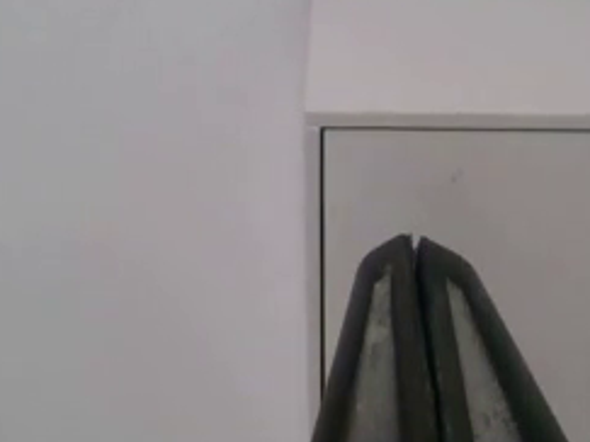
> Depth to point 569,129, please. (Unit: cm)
It's about 44.2 centimeters away.
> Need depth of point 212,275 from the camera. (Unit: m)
0.822 meters or so.
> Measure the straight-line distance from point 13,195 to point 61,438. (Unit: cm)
The distance is about 34.0 centimeters.
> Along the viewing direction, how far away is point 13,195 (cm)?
Approximately 78.0 centimeters.
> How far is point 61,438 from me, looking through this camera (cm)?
96.4 centimeters.
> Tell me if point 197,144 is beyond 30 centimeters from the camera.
Yes
